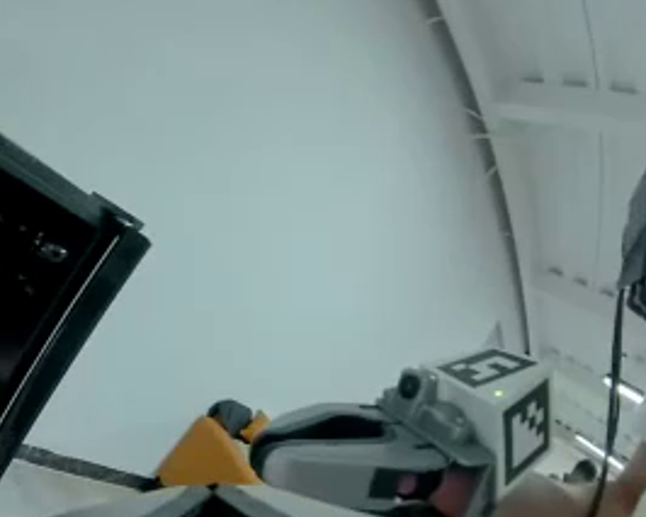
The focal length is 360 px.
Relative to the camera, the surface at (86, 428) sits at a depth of 44.5 in.
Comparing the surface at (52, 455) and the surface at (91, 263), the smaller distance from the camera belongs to the surface at (91, 263).
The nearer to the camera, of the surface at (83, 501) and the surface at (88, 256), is the surface at (88, 256).
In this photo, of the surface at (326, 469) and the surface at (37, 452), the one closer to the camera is the surface at (326, 469).
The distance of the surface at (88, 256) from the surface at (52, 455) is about 47.3 in.
